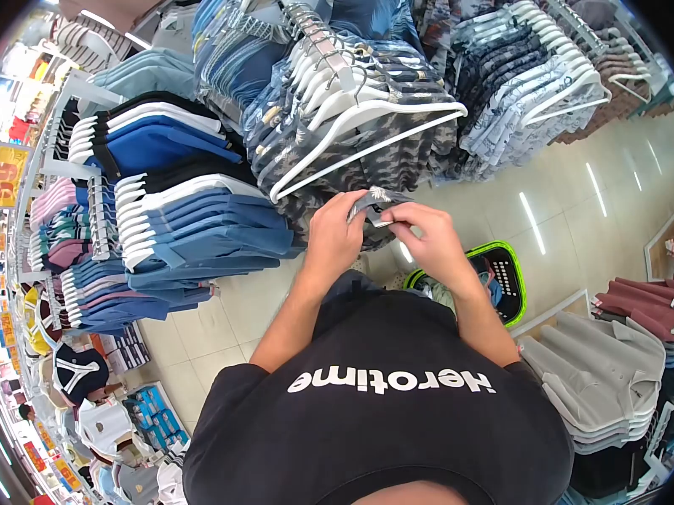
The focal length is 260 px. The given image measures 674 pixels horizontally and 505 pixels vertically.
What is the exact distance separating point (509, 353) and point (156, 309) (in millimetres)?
1090

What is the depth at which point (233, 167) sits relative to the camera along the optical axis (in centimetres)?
59.0

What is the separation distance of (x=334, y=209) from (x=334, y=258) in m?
0.064

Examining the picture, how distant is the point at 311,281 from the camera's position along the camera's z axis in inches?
13.52

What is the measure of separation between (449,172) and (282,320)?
1271 mm

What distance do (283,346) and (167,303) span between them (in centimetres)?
74.6

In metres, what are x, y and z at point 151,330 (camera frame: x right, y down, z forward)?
(-1.803, 0.727, 1.947)

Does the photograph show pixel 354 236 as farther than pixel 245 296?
No

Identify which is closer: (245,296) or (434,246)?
(434,246)

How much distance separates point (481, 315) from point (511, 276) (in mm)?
881

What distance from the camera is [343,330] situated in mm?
359

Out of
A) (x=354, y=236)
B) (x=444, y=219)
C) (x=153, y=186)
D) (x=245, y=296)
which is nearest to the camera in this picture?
(x=444, y=219)

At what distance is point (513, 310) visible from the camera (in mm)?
966

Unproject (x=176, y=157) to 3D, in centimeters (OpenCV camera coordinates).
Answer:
(-37.5, -23.1, 49.4)

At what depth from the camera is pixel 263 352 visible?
14.39 inches

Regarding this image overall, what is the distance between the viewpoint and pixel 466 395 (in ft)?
0.705

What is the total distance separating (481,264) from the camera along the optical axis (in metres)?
1.134

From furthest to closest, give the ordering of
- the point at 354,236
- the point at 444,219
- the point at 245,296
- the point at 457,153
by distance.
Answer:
the point at 245,296 → the point at 457,153 → the point at 354,236 → the point at 444,219

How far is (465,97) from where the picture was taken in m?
0.511

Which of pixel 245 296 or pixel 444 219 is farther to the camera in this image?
pixel 245 296

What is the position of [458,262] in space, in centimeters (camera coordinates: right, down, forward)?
(15.7, 1.1, 30.6)

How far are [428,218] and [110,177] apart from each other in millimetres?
677

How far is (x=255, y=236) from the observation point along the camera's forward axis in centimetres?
60.0
